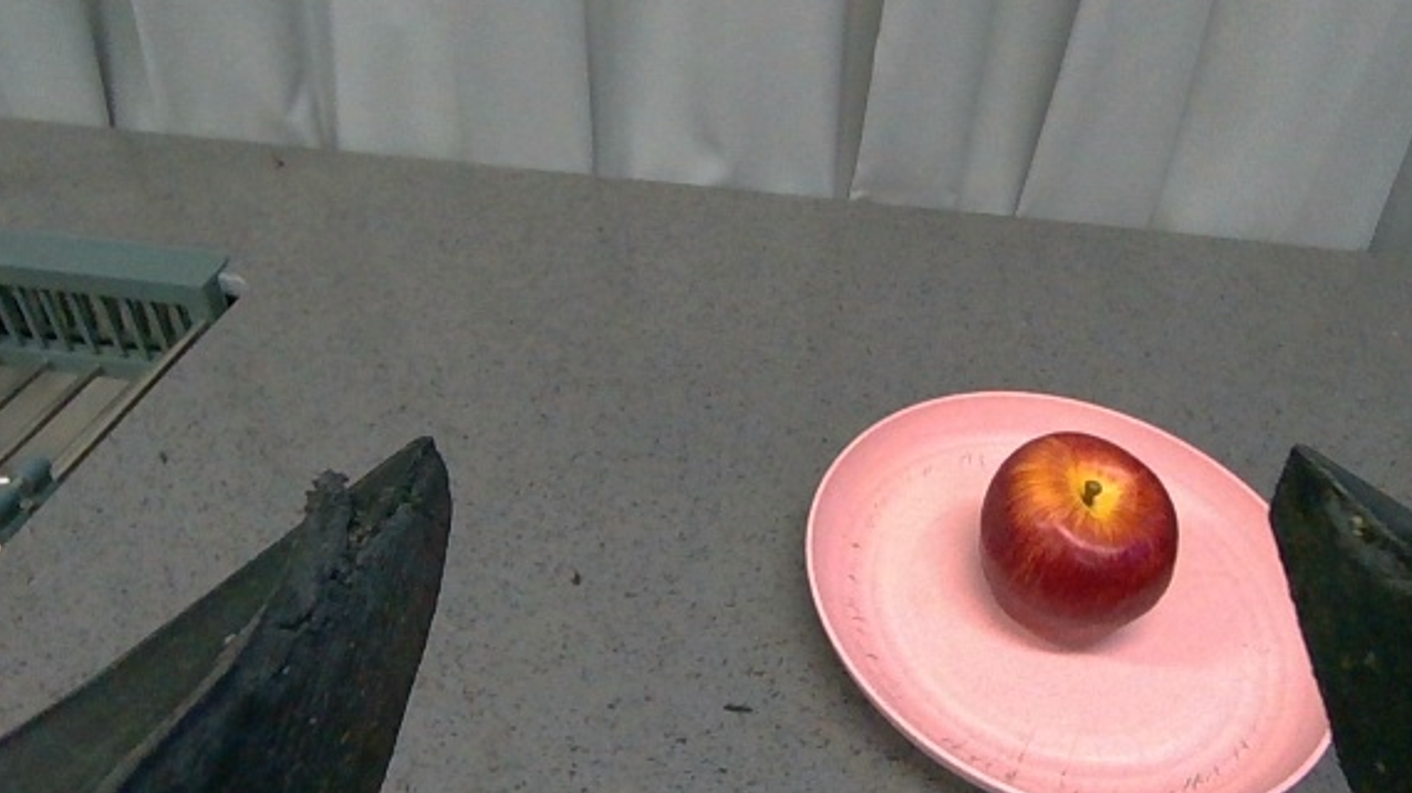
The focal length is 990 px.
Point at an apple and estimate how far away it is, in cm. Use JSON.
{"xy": [1078, 536], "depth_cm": 38.1}
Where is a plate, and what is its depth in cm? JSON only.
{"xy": [915, 640], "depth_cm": 41.3}
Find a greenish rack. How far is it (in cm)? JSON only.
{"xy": [70, 315], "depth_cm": 65.1}
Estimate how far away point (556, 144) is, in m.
0.757
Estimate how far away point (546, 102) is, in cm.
73.8
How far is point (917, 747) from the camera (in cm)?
37.9
